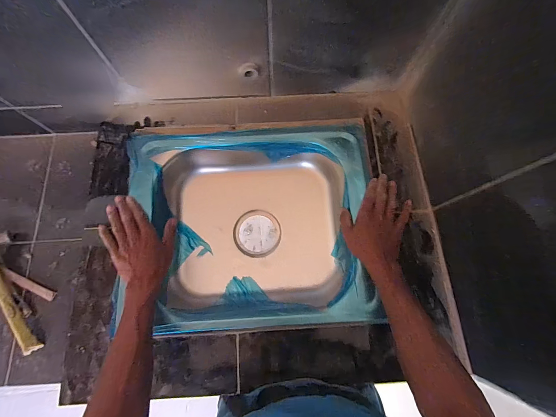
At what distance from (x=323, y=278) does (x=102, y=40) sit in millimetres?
620

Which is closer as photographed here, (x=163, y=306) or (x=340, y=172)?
(x=163, y=306)

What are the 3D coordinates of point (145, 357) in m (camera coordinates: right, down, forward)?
(-0.194, 0.218, 0.377)

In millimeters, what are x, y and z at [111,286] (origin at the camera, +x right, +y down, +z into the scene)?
(-314, 148, 486)

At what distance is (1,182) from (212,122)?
0.685 m

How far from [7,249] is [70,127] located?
0.345 m

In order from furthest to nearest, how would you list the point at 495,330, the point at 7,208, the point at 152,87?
the point at 7,208
the point at 152,87
the point at 495,330

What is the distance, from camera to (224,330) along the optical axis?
46.1cm

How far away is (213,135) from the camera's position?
58.5cm

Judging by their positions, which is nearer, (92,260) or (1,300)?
(92,260)

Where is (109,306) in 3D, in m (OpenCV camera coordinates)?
(-0.310, 0.180, 0.475)

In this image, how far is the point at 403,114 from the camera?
575 mm

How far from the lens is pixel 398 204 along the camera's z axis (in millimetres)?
510

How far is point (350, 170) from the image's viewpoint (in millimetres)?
544

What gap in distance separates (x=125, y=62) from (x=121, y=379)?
539 millimetres

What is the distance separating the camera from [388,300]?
414mm

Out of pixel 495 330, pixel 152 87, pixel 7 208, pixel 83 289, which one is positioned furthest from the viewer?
pixel 7 208

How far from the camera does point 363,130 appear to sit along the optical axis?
570mm

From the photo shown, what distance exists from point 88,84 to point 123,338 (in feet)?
2.274

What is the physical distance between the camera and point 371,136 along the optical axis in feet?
1.864

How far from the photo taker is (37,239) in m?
0.623

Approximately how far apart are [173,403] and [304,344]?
119.7 cm

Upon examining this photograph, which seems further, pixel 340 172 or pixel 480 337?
pixel 340 172
